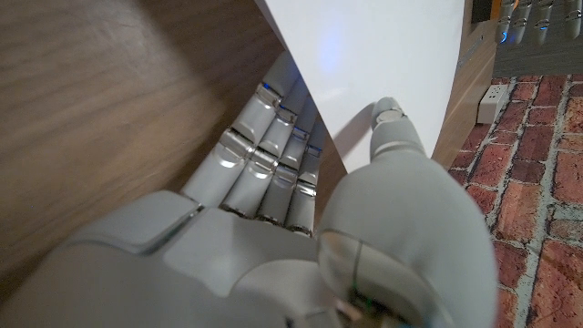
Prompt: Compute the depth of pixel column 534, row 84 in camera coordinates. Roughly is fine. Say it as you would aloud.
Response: Twenty-nine inches.

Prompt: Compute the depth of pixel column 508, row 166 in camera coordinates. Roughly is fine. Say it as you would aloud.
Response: Twenty-one inches.

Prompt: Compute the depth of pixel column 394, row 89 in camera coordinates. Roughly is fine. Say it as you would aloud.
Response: Six inches.

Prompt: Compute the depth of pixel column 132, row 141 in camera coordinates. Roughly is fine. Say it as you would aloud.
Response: Five inches.

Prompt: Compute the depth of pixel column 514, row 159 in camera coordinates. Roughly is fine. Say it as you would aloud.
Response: Twenty-one inches.

